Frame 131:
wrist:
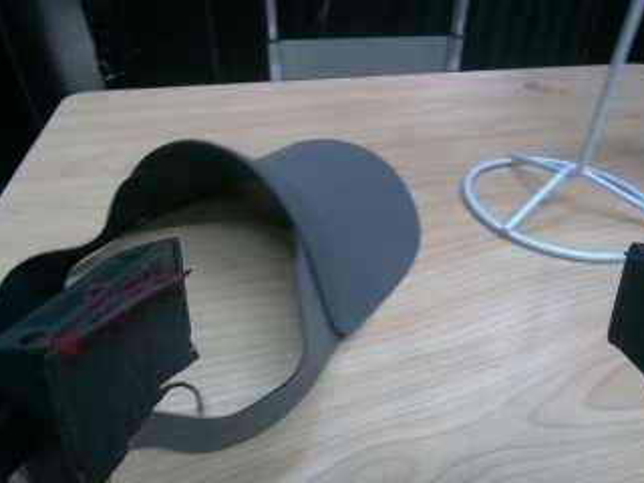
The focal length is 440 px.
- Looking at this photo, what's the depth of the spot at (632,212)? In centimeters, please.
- 29.3 centimeters
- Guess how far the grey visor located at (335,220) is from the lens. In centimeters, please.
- 23.9 centimeters
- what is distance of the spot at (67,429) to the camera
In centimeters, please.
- 6.0 centimeters
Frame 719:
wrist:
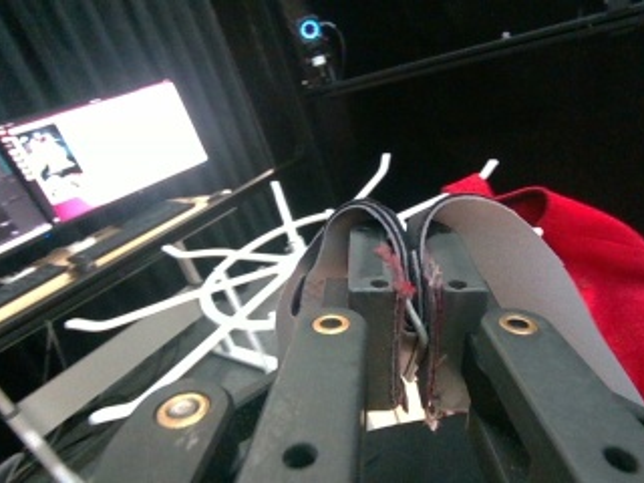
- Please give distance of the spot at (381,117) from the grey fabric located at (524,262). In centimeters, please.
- 152.9 centimeters
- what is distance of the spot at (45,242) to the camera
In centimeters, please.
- 159.0 centimeters
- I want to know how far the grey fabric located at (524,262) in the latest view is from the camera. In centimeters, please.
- 12.8 centimeters
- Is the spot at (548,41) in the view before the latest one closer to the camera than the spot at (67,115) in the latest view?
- nope
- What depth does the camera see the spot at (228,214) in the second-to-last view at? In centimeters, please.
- 29.5 centimeters
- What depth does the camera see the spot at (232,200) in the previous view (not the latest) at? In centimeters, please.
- 30.8 centimeters
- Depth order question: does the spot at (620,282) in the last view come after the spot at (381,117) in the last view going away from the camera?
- nope
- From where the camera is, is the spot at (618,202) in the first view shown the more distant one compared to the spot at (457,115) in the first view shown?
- nope
